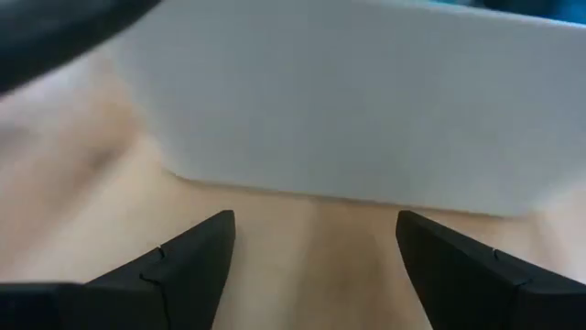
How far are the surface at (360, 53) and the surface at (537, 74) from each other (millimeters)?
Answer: 44 mm.
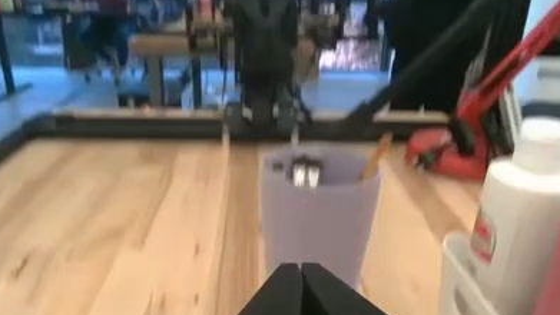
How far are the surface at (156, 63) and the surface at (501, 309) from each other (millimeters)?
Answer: 1914 mm.
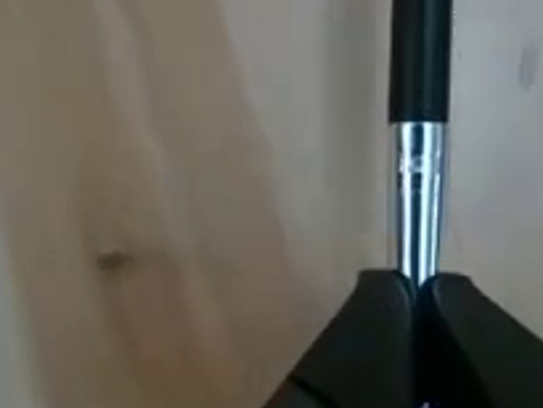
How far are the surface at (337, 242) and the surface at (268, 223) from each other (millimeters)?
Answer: 10 mm.
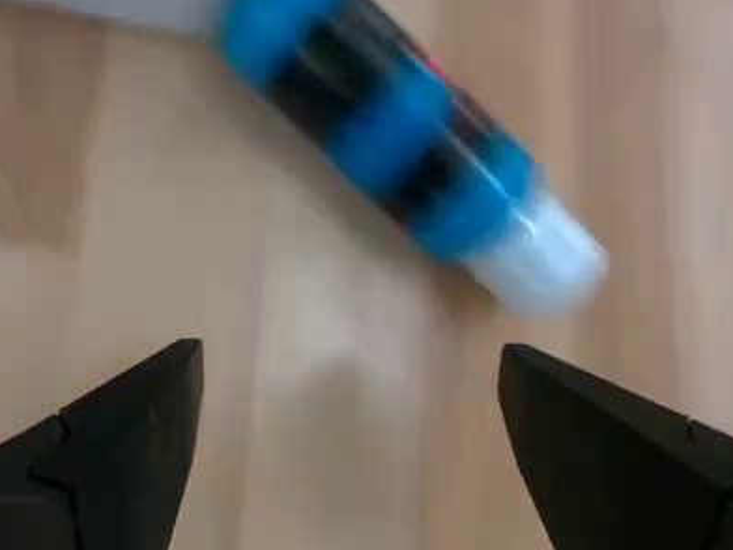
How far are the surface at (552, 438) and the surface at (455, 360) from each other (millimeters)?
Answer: 74 mm.
